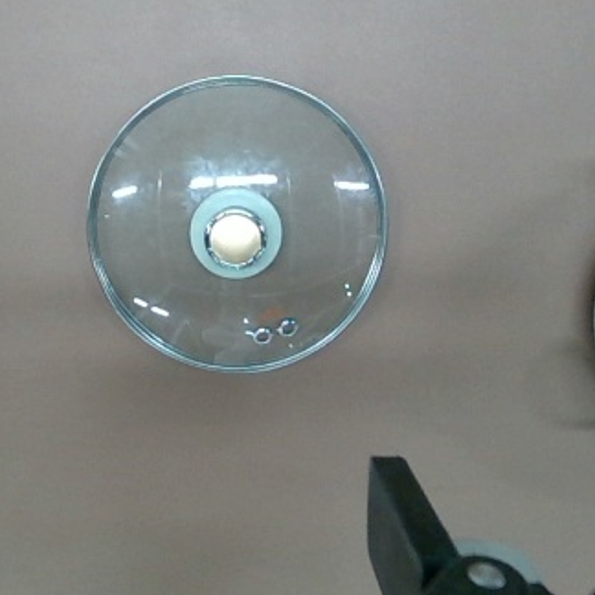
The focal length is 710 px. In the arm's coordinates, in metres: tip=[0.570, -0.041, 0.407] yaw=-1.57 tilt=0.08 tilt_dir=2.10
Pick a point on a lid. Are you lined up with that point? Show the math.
Lid: pixel (239, 219)
Where the gripper would land: (225, 225)
Error right in the image ≈ 0.011 m
Error up in the image ≈ 0.004 m
Image right, in the arm's axes = (cos(yaw), sin(yaw)) = (cos(-1.57), sin(-1.57)) = (0.001, -1.000)
Image up, in the arm's axes = (-sin(yaw), cos(yaw)) = (1.000, 0.001)
Move = error right × image right + error up × image up = 0.011 × (0.001, -1.000) + 0.004 × (1.000, 0.001) = (0.004, -0.011) m
New position = tip + move = (0.570, -0.041) + (0.004, -0.011) = (0.574, -0.052) m
Distance to move = √(0.004² + (-0.011)²) = 0.012 m
Lined up (within 0.02 m)? 0.012 < 0.02, so yes
